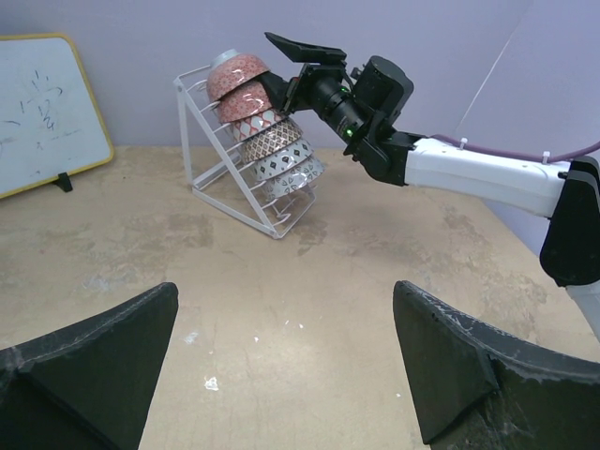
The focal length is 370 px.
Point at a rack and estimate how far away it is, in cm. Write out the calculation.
Location: (276, 216)
Endpoints: (178, 104), (289, 229)
Apparent size = √((289 - 178)² + (229 - 104)²) = 167 px
Real size ≈ 28.3 cm
Distance from the camera = focal length · real size / apparent size = 370 · 28.3 / 167 = 62.7 cm
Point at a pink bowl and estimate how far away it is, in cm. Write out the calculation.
Location: (245, 66)
Endpoints: (207, 89), (258, 58)
Apparent size = √((258 - 207)² + (89 - 58)²) = 60 px
Real size ≈ 9.5 cm
Distance from the camera = focal length · real size / apparent size = 370 · 9.5 / 60 = 58.6 cm
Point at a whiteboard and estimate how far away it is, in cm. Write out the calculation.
Location: (52, 130)
Endpoints: (56, 35), (56, 178)
Apparent size = 178 - 35 = 143 px
Real size ≈ 22.5 cm
Distance from the camera = focal length · real size / apparent size = 370 · 22.5 / 143 = 58.2 cm
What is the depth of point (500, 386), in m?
0.071
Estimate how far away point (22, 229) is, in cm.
53.3
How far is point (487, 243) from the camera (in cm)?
82.6
